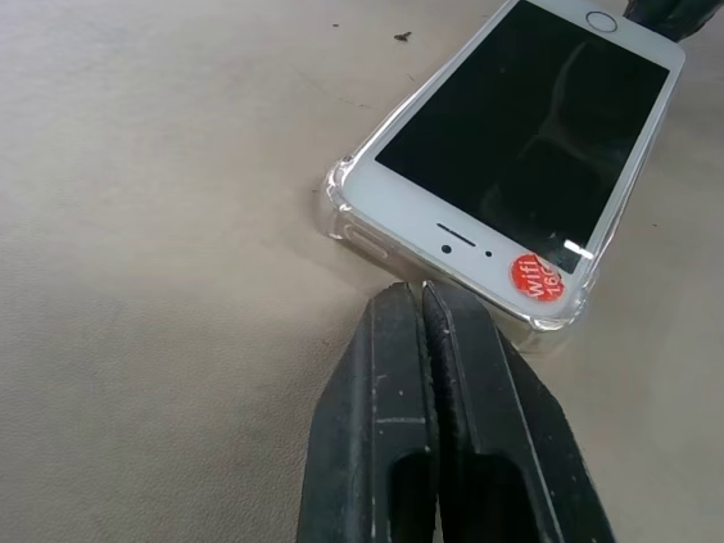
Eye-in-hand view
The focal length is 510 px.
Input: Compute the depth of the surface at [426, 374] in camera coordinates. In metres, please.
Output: Around 0.066 m
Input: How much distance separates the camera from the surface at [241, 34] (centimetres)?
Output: Around 13.9 cm
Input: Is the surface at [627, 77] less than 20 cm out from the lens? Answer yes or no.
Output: Yes
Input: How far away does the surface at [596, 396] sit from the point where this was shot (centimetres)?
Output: Around 10.3 cm
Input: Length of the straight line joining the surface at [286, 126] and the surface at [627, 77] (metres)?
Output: Around 0.098 m
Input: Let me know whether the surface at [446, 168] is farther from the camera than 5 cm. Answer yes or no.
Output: Yes
